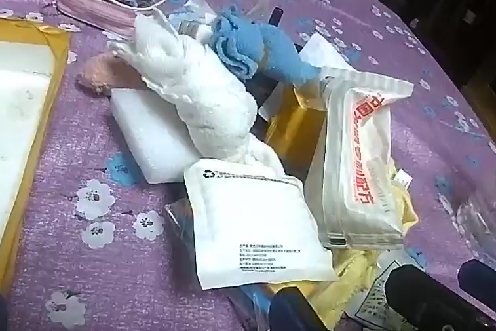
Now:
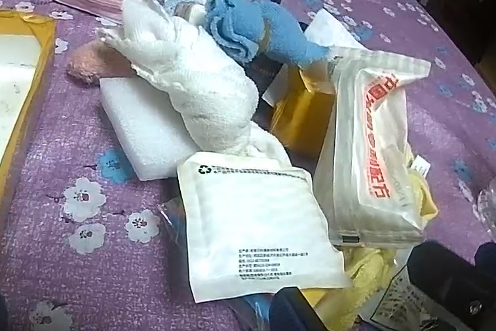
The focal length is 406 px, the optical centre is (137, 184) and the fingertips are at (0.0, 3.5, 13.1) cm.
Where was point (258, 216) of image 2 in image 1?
[256, 216]
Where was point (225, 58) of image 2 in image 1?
[228, 74]
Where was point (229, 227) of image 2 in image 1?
[231, 225]
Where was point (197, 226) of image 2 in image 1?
[203, 223]
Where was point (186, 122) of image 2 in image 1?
[191, 132]
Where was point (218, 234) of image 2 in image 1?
[221, 230]
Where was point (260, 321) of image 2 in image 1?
[257, 312]
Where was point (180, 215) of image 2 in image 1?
[186, 214]
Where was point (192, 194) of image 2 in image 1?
[198, 195]
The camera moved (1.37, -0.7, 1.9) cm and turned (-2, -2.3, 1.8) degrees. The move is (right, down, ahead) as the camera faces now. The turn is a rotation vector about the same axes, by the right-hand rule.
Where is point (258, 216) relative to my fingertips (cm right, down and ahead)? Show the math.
Match in image 1: (256, 216)
Lens distortion: small
With the camera's turn undone = (256, 216) rotated by (2, 2.3, -1.8) degrees = (274, 198)
Disparity in y = 198 - 216 = -18 px
Pixels from centre = 198 - 184 = 14 px
Depth = (focal length × move down - pixels from centre × move ahead) / disparity = (406 × (-0.7) - 14 × 1.9) / (-18) = (-284.2 - 26.6) / (-18) = -310.8 / (-18) = 17.3 cm
Right of the camera = (x - centre x) × depth / focal length = (258 - 137) × 17.3 / 406 = 5.2 cm
Down from the camera = (y - centre y) × depth / focal length = (216 - 184) × 17.3 / 406 = 1.4 cm
Offset = (right, down, depth) - fingertips = (5.2, 1.4, 17.3) - (0.0, 3.5, 13.1) = (5.2, -2.1, 4.2) cm
Between the fingers? no
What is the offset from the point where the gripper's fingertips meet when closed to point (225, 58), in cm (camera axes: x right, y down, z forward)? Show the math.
Match in image 1: (228, 74)
Lens distortion: small
With the camera's turn undone = (228, 74) rotated by (2, 2.3, -1.8) degrees = (243, 54)
Disparity in x = 243 - 225 = 18 px
Pixels from centre = 243 - 137 = 106 px
Depth = (focal length × move right - pixels from centre × move ahead) / disparity = (406 × 1.37 - 106 × 1.9) / 18 = (556.22 - 201.4) / 18 = 354.82 / 18 = 19.7 cm
Right of the camera ≈ 4.5 cm
Down from the camera ≈ -6.5 cm
Offset = (right, down, depth) - fingertips = (4.5, -6.5, 19.7) - (0.0, 3.5, 13.1) = (4.5, -10.0, 6.6) cm
Between the fingers? no
